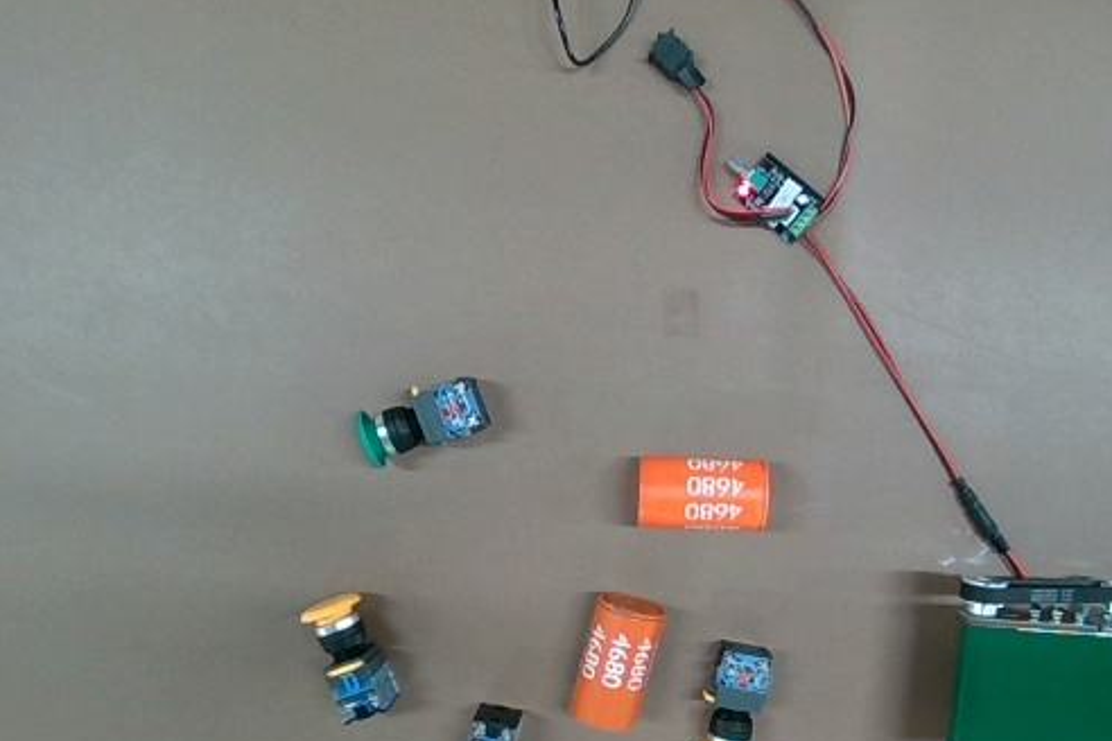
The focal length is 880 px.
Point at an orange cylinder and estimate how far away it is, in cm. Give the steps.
Location: (627, 629)
Edge pixels: (598, 726), (634, 597)
Span in the image = sqrt((634 - 598)^2 + (726 - 597)^2) = 134 px
Physical span: about 8.4 cm
Distance from the camera = focal length * physical span / span in the image = 880 * 8.4 / 134 = 55.2 cm
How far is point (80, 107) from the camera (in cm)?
54.1
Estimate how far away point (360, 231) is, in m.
0.557
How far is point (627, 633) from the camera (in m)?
0.552
